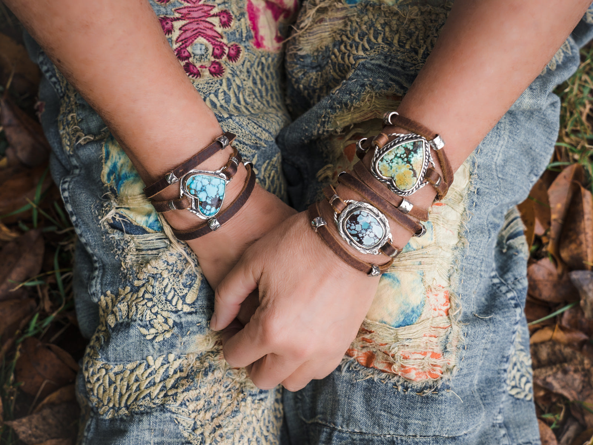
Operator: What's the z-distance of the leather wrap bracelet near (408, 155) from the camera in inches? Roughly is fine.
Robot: 13 inches
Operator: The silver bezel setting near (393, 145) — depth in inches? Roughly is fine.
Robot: 13 inches
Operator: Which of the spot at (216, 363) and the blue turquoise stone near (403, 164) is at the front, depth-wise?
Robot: the blue turquoise stone near (403, 164)
